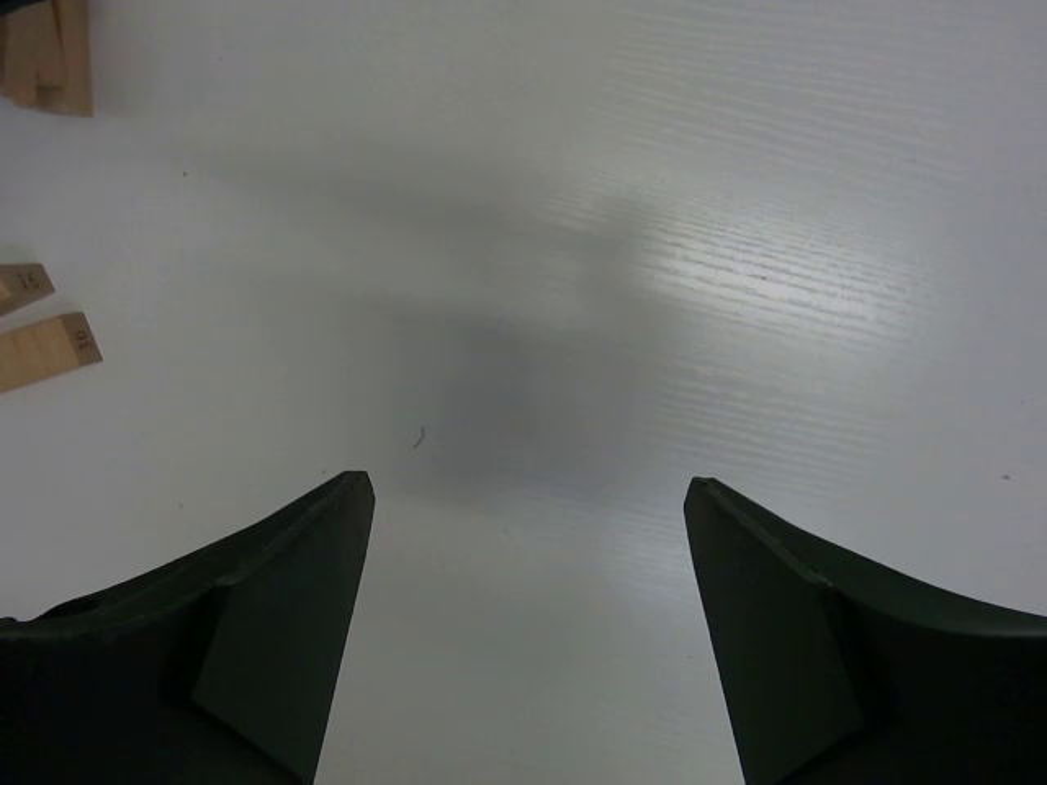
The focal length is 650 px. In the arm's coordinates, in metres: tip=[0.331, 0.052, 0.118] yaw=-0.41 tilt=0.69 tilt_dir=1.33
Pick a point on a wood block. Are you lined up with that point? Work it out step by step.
Wood block: at (53, 347)
Going straight down, the gripper lands at: (568, 395)
Error right in the image ≈ -0.235 m
Error up in the image ≈ 0.021 m
Image right, in the arm's axes = (cos(yaw), sin(yaw)) = (cos(-0.41), sin(-0.41)) = (0.917, -0.399)
Image up, in the arm's axes = (-sin(yaw), cos(yaw)) = (0.399, 0.917)
Move = error right × image right + error up × image up = -0.235 × (0.917, -0.399) + 0.021 × (0.399, 0.917) = (-0.207, 0.113) m
Target = tip + move = (0.331, 0.052) + (-0.207, 0.113) = (0.124, 0.165) m
Distance to move = √((-0.207)² + 0.113²) = 0.236 m
Lined up (within 0.02 m)? 0.236 ≥ 0.02, so no
